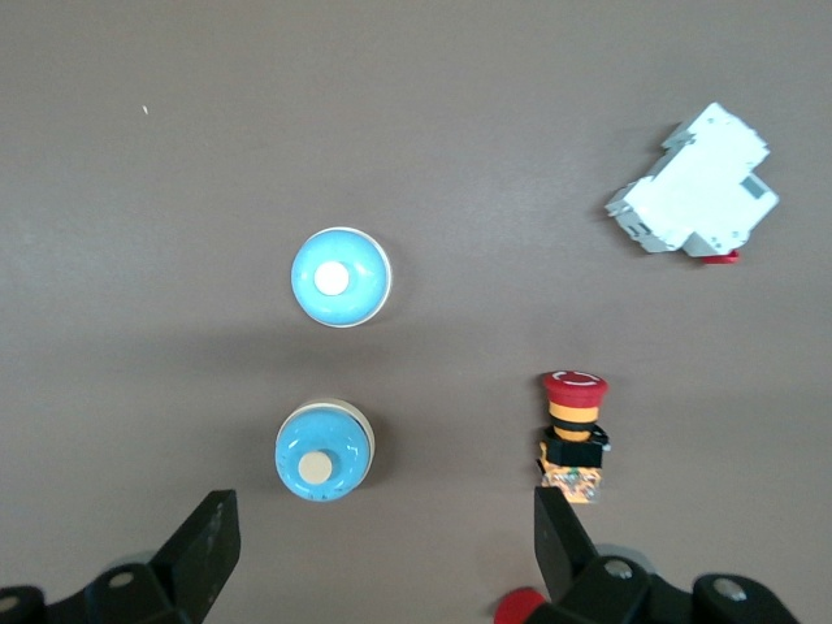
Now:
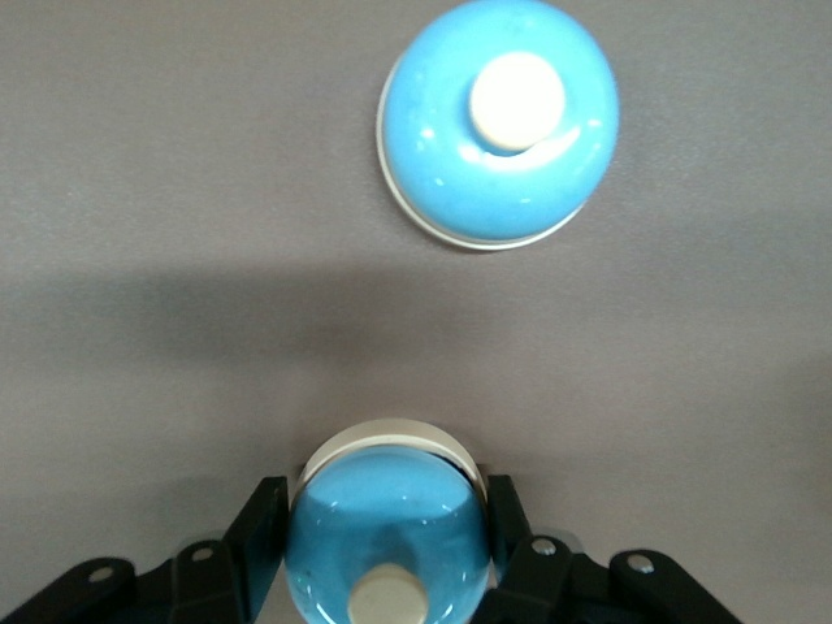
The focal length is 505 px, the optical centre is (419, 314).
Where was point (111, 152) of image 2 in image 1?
[181, 285]
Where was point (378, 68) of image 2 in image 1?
[295, 247]
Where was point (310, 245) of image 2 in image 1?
[267, 324]
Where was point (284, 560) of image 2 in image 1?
on the gripper
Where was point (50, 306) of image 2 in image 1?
[152, 352]
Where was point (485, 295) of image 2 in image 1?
[346, 345]
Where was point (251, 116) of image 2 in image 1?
[241, 269]
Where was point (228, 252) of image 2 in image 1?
[231, 328]
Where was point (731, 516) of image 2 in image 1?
[472, 452]
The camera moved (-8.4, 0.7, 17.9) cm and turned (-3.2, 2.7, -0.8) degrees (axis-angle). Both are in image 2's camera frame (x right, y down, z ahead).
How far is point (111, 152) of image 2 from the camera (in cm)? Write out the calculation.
Same point in image 1: (181, 285)
Lens distortion: small
Corrected for the turn = (181, 285) rotated by (3.2, -2.7, 0.8) degrees = (151, 252)
Parallax in y = 252 - 152 = 100 px
Pixels from centre = 252 - 314 = -62 px
Depth = (focal length × move down - pixels from centre × move ahead) / parallax = (505 × 0.7 - (-62) × 17.9) / 100 = (353.5 - (-1109.8)) / 100 = 1463.3 / 100 = 14.6 cm
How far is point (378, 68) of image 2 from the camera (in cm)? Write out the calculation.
Same point in image 1: (295, 247)
Lens distortion: small
Corrected for the turn = (295, 247) rotated by (3.2, -2.7, 0.8) degrees = (269, 215)
Parallax in y = 215 - 68 = 147 px
Pixels from centre = 215 - 314 = -99 px
Depth = (focal length × move down - pixels from centre × move ahead) / parallax = (505 × 0.7 - (-99) × 17.9) / 147 = (353.5 - (-1772.1)) / 147 = 2125.6 / 147 = 14.5 cm
